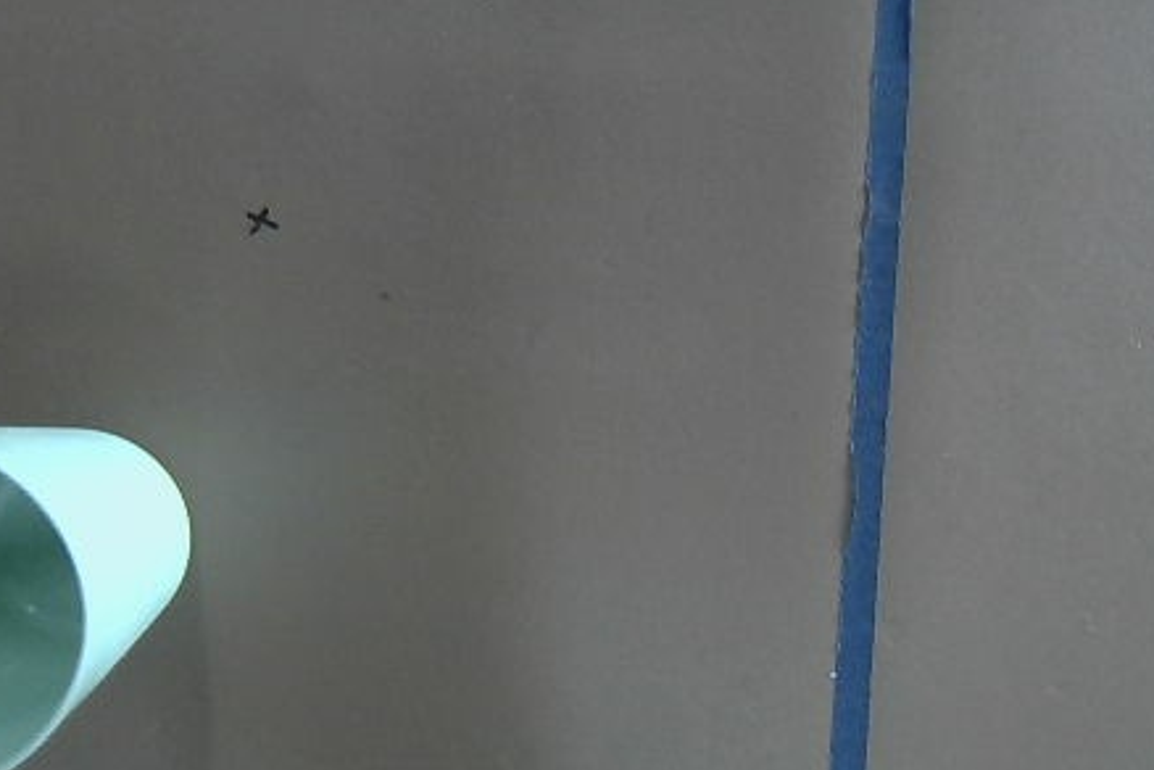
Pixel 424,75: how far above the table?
Its height is 0mm.
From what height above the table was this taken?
The camera is at 330mm.
